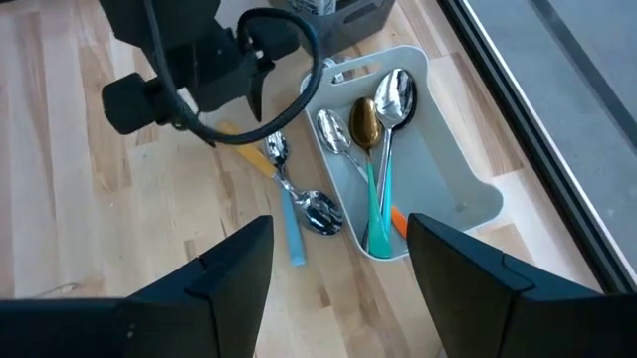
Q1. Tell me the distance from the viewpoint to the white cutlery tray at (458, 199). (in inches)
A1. It's about 13.7 inches away.

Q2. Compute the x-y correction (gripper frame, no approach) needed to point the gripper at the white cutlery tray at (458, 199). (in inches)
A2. Move the gripper 5.6 inches to the right and 3.5 inches down.

